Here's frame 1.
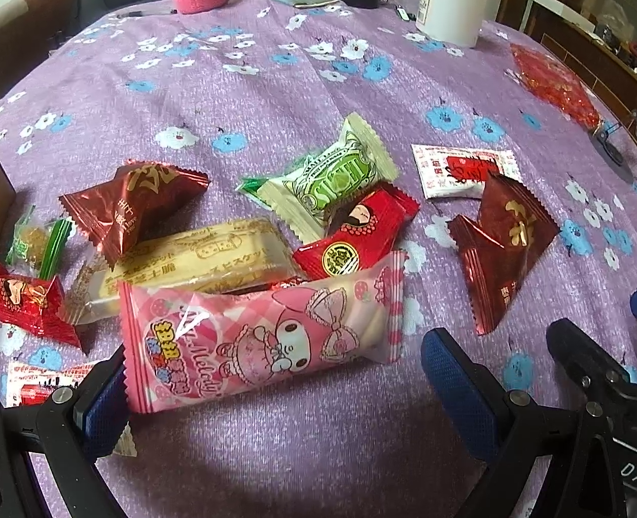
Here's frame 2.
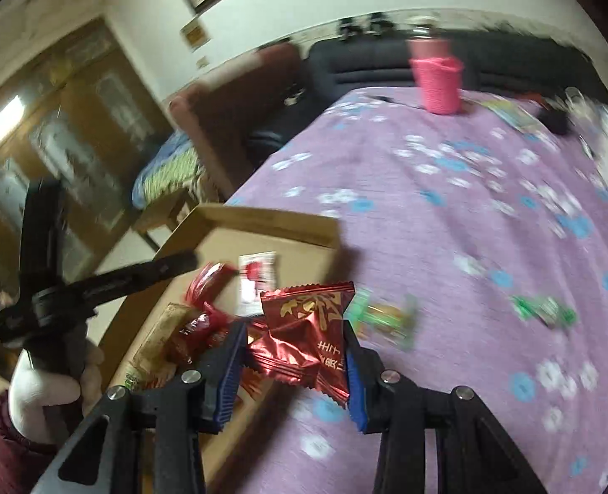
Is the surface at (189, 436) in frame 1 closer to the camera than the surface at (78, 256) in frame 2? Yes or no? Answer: Yes.
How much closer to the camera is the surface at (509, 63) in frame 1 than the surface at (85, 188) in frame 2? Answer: 173.5 cm.
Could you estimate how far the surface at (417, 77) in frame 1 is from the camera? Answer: 19.7 cm.
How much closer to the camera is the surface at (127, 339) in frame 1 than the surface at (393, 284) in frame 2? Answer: 13.7 cm.
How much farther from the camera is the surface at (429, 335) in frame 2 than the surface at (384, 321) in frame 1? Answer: 7.1 cm.
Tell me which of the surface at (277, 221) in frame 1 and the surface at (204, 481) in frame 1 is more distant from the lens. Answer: The surface at (277, 221) in frame 1.
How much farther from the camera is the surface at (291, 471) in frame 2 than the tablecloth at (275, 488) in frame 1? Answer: 4.6 cm.
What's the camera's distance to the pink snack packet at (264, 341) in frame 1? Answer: 8.2 cm.
